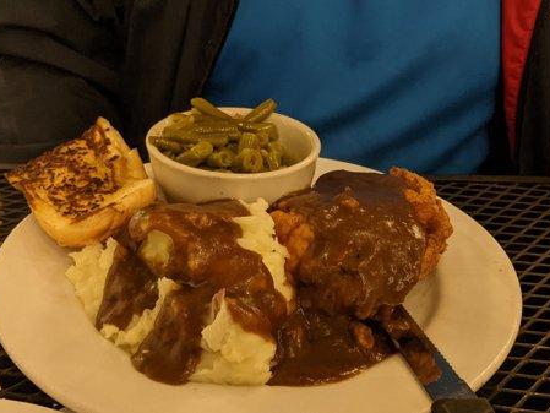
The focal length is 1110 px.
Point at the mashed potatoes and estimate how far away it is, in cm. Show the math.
Pixel: (221, 332)
Edges: (66, 276), (289, 300)
Apparent span = sqrt((289 - 66)^2 + (300 - 276)^2) = 224 px
Actual span: about 10.9 cm
Distance from the camera = focal length * actual span / apparent span = 1110 * 10.9 / 224 = 54.0 cm
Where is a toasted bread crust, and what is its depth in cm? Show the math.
Pixel: (85, 186)
Edges: (28, 204), (143, 168)
Apparent span = sqrt((143 - 28)^2 + (204 - 168)^2) = 121 px
Actual span: about 6.8 cm
Distance from the camera = focal length * actual span / apparent span = 1110 * 6.8 / 121 = 62.4 cm
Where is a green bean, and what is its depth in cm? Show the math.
Pixel: (214, 128)
Edges: (194, 128), (238, 129)
Apparent span = sqrt((238 - 194)^2 + (129 - 128)^2) = 44 px
Actual span: about 2.6 cm
Distance from the camera = focal length * actual span / apparent span = 1110 * 2.6 / 44 = 65.6 cm
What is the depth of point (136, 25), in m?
0.84
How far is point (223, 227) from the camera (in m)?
0.56
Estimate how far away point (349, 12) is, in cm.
82.7
